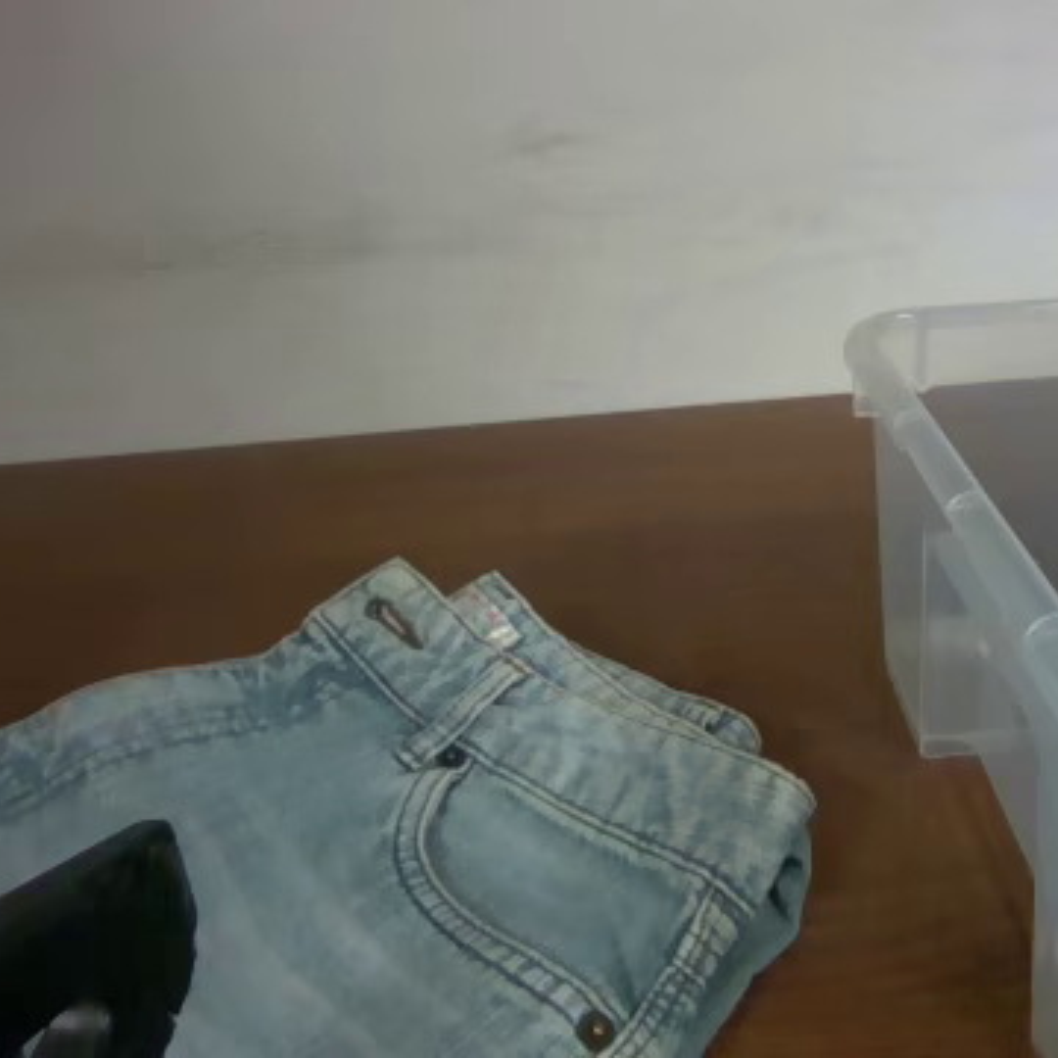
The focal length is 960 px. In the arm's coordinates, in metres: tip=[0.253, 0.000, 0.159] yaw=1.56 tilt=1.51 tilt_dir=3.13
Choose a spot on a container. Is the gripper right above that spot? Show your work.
Container: pixel (953, 515)
Where the gripper would land: below the picture
Gap right in the picture ≈ 0.063 m
Gap up in the picture ≈ 0.118 m
Picture right, in the arm's axes = (cos(yaw), sin(yaw)) = (cos(1.56), sin(1.56)) = (0.011, 1.000)
Picture up, in the arm's axes = (-sin(yaw), cos(yaw)) = (-1.000, 0.011)
Move = gap right · picture right + gap up · picture up = 0.063 · (0.011, 1.000) + 0.118 · (-1.000, 0.011) = (-0.117, 0.064) m
Target = tip + move = (0.253, 0.000) + (-0.117, 0.064) = (0.136, 0.064) m
Length of the move = √((-0.117)² + 0.064²) = 0.133 m
Lined up (within 0.02 m)? 0.133 ≥ 0.02, so no
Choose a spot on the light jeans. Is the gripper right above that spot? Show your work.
Light jeans: pixel (424, 853)
Where the gripper would land: below the picture
Gap right in the picture ≈ -0.078 m
Gap up in the picture ≈ 0.131 m
Picture right, in the arm's axes = (cos(yaw), sin(yaw)) = (cos(1.56), sin(1.56)) = (0.011, 1.000)
Picture up, in the arm's axes = (-sin(yaw), cos(yaw)) = (-1.000, 0.011)
Move = gap right · picture right + gap up · picture up = -0.078 · (0.011, 1.000) + 0.131 · (-1.000, 0.011) = (-0.132, -0.077) m
Target = tip + move = (0.253, 0.000) + (-0.132, -0.077) = (0.121, -0.077) m
Length of the move = √((-0.132)² + (-0.077)²) = 0.153 m
Lined up (within 0.02 m)? 0.153 ≥ 0.02, so no
